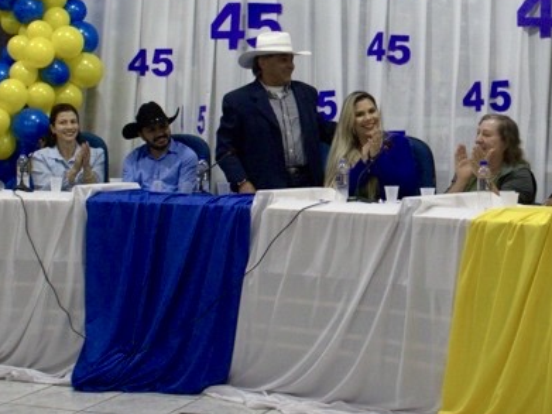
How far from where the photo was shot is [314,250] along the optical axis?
3846mm

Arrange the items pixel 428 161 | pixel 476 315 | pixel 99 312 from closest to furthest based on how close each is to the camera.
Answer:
pixel 476 315
pixel 99 312
pixel 428 161

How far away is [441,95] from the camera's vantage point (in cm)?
583

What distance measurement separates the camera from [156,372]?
413 cm

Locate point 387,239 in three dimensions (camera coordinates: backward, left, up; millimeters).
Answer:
(-3652, -367, -107)

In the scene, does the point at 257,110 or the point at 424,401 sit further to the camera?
the point at 257,110

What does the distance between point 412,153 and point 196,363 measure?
1542 mm

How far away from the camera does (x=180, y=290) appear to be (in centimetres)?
410

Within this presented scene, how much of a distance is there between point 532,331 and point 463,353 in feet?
0.95

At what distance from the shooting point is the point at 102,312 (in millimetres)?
4226

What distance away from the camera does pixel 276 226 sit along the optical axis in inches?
155

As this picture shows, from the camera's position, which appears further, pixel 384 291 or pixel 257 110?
pixel 257 110

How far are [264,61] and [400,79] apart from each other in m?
1.10

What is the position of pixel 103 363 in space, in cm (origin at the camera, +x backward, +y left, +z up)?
(-418, 62, -57)

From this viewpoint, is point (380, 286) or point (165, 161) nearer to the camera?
point (380, 286)

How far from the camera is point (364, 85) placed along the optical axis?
6.01m

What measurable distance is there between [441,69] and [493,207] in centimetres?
229

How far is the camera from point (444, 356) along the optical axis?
354 centimetres

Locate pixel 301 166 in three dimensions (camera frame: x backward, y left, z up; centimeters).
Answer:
(-511, -12, 19)

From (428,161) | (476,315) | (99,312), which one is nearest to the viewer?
(476,315)

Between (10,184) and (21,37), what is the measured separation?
810mm

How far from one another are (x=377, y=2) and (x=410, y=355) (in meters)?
2.82

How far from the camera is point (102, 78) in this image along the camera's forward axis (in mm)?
6598
